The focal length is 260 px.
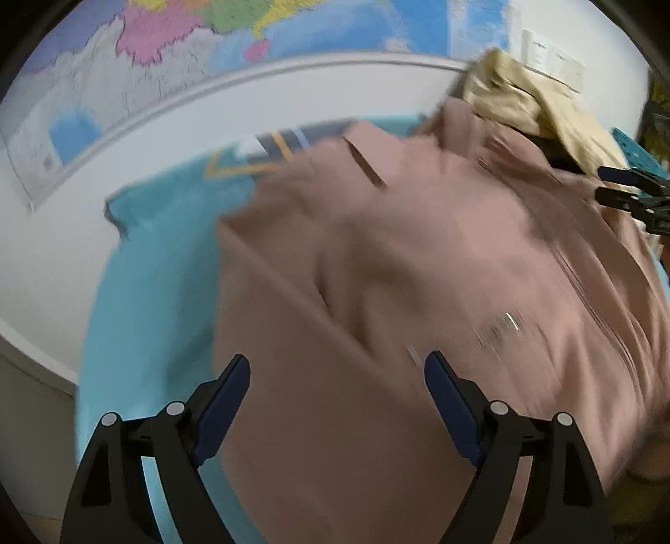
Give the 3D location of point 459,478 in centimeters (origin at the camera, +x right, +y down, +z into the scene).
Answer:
(8.3, 13.0, 12.2)

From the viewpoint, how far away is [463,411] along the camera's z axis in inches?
2.77

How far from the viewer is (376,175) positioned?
0.28m

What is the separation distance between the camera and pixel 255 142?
319 millimetres

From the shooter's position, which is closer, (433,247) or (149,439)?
(149,439)

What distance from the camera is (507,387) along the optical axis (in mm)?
153

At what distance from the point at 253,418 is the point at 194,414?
0.368 feet

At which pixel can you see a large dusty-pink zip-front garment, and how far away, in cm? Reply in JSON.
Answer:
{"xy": [418, 260], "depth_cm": 22.0}

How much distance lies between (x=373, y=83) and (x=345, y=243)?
0.27m

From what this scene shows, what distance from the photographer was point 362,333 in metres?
0.18

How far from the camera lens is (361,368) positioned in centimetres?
16.7

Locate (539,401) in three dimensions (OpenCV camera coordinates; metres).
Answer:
(0.161, 0.092, 0.140)

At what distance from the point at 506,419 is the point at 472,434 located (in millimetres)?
12

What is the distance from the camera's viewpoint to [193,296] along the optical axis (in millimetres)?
238

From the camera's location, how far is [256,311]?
0.633 ft

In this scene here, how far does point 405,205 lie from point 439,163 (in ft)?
0.38

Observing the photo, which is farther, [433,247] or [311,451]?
[433,247]

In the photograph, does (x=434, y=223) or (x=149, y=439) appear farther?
(x=434, y=223)
